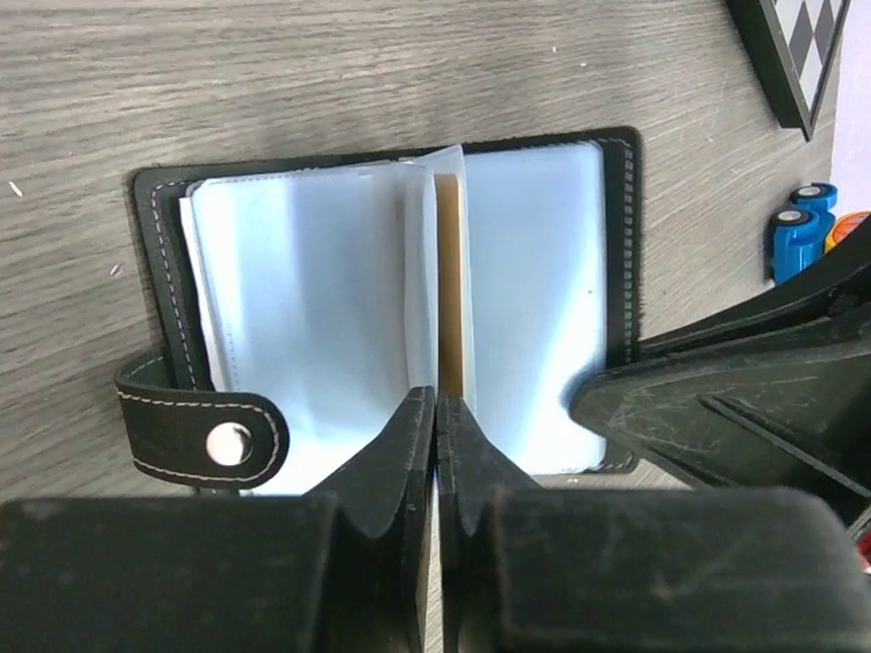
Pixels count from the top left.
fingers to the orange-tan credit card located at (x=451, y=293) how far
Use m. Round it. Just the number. 0.03
